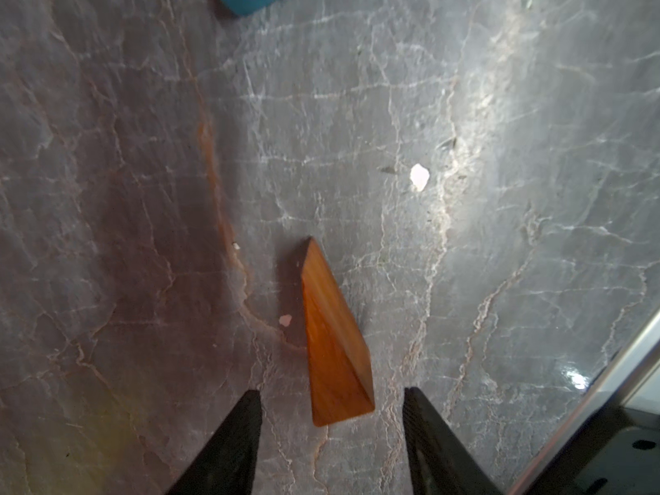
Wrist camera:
Prompt: What's the z-distance of the orange wedge at (333, 342) from the camera (cm)?
Response: 9.2 cm

Prompt: How far does the camera sit from point (235, 470) (cm)?
Response: 7.3 cm

Prompt: Say the depth of point (81, 68). In cm, please.
Response: 9.1 cm

